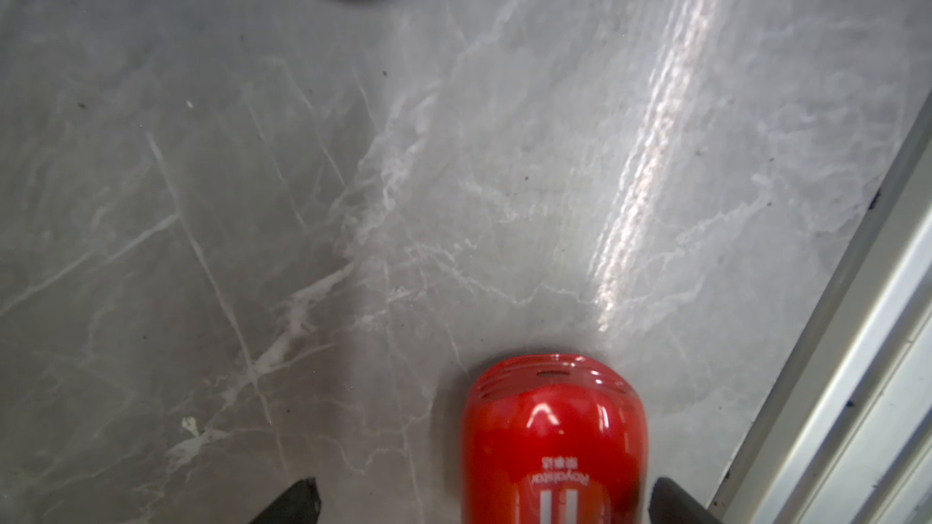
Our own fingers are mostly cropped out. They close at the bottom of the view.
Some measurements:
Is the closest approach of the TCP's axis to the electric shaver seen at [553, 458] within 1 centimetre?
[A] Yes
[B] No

[B]

